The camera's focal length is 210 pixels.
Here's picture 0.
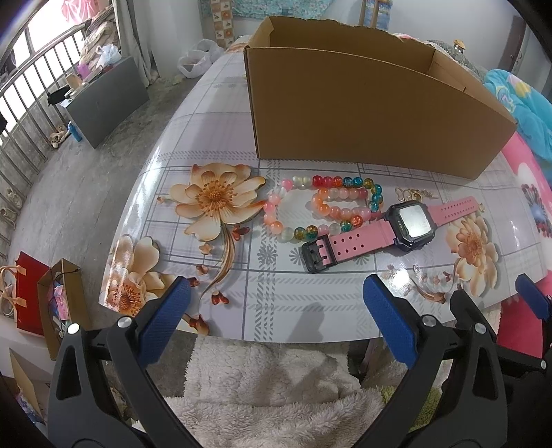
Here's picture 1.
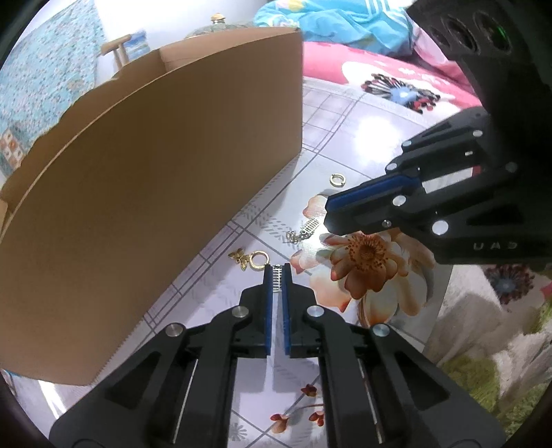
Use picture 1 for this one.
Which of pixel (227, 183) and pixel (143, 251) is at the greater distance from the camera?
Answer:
pixel (227, 183)
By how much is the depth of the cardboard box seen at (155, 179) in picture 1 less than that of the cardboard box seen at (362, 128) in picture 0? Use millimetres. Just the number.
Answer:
79
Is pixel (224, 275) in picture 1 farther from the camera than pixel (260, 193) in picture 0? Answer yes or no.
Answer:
no
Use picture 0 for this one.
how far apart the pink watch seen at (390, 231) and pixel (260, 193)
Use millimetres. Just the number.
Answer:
115
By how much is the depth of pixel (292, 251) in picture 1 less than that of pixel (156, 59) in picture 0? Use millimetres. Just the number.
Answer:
1015
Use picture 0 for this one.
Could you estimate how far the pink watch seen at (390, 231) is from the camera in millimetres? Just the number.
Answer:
142
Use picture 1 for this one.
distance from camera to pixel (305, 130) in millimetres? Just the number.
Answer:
211
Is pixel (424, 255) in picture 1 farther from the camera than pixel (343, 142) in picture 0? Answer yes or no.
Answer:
no
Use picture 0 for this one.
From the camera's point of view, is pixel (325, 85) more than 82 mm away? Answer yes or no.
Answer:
yes
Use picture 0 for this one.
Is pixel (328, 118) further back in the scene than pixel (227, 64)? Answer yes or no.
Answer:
no
